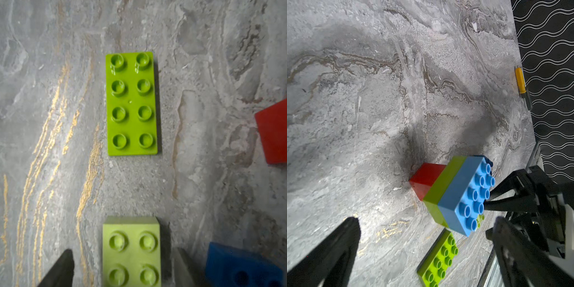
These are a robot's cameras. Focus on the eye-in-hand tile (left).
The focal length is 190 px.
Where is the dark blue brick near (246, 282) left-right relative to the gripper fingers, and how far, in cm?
6cm to the right.
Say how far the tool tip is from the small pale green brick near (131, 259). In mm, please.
Approx. 10mm.
